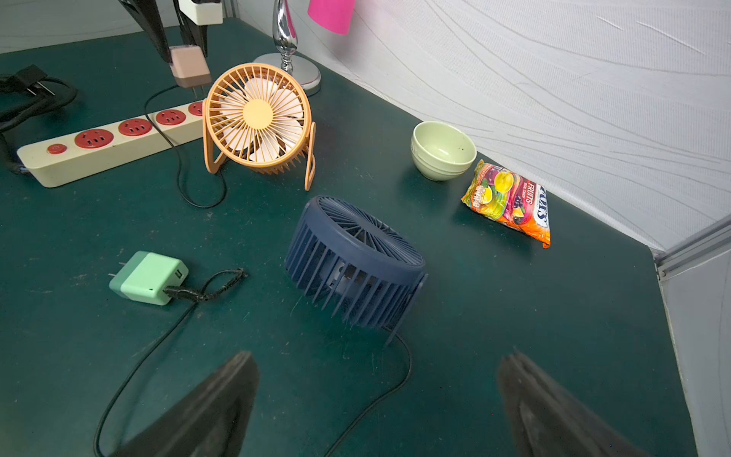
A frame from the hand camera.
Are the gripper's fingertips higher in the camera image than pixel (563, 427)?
yes
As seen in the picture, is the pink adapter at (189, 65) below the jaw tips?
no
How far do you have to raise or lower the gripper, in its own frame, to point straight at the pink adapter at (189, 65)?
11.2 cm up
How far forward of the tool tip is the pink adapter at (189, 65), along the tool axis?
33.2 cm
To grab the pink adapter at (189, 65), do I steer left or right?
left
